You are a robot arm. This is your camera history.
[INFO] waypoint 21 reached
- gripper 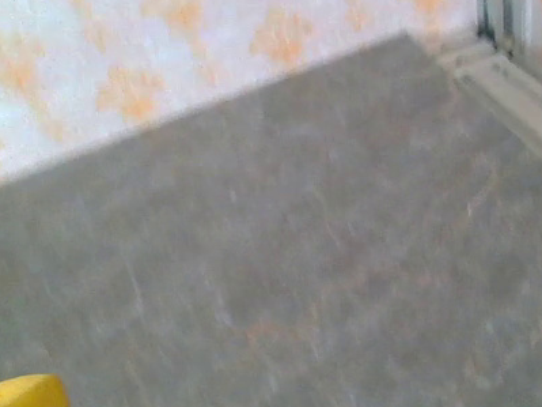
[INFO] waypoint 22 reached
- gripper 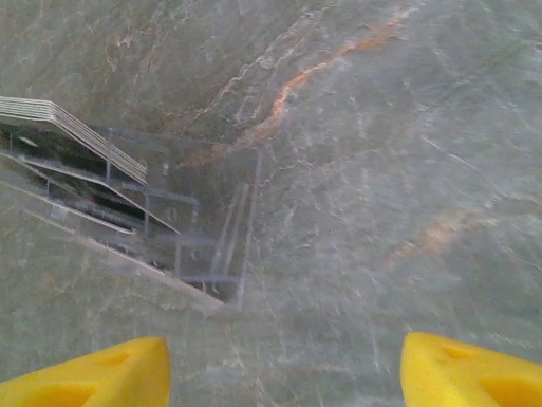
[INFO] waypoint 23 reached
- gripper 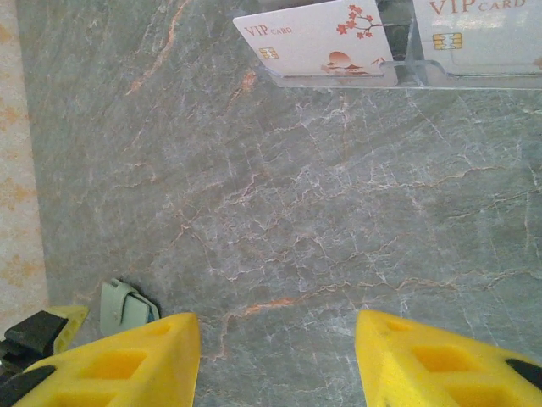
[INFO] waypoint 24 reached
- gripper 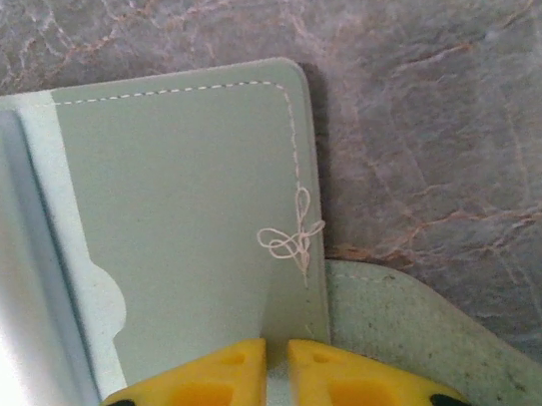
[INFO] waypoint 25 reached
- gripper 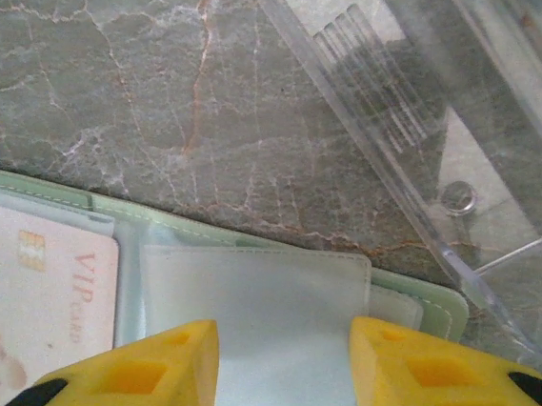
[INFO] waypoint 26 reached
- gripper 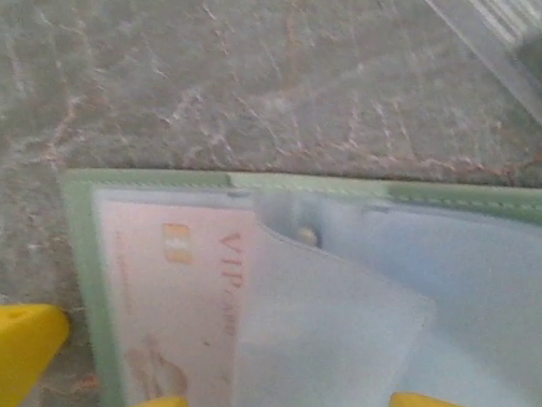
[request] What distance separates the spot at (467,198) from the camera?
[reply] 10.5 cm
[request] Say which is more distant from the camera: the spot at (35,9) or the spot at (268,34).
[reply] The spot at (35,9)
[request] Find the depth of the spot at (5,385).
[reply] 17.1 cm
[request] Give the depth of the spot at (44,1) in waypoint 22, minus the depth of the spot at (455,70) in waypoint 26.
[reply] 31.1 cm
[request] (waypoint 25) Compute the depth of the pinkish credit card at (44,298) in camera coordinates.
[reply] 12.3 cm
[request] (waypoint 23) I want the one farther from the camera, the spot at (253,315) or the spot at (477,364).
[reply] The spot at (253,315)
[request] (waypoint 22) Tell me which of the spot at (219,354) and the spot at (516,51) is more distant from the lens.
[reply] The spot at (219,354)
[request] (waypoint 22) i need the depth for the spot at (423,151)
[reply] 18.8 cm
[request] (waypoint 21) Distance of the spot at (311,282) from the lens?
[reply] 31.2 cm
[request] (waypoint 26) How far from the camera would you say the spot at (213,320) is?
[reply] 13.9 cm
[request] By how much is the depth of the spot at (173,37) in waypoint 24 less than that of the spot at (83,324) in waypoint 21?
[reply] 25.8 cm
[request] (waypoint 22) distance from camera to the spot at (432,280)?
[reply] 18.7 cm
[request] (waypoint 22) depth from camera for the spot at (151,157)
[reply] 31.0 cm
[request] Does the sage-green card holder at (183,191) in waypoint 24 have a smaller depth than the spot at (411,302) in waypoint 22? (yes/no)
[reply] Yes
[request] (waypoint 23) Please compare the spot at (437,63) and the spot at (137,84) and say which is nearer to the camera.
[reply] The spot at (437,63)
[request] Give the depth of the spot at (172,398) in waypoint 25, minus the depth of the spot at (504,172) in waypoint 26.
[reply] -3.9 cm
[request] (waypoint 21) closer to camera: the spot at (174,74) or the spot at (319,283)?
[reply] The spot at (319,283)
